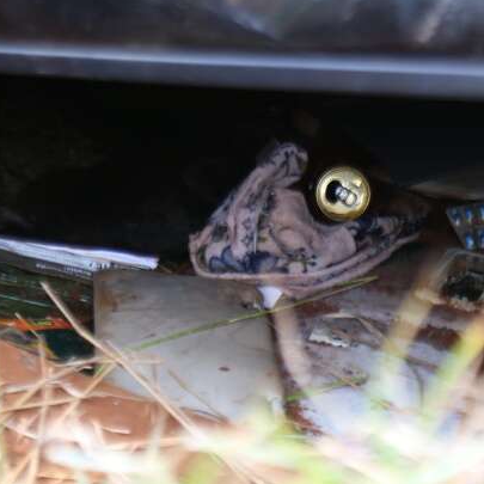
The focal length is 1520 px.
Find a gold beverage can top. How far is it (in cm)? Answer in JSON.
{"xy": [342, 194], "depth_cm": 149.2}
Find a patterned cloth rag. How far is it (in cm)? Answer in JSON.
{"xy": [294, 234], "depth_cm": 146.7}
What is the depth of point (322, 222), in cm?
149.2
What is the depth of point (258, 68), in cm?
102.5
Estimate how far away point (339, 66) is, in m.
1.017
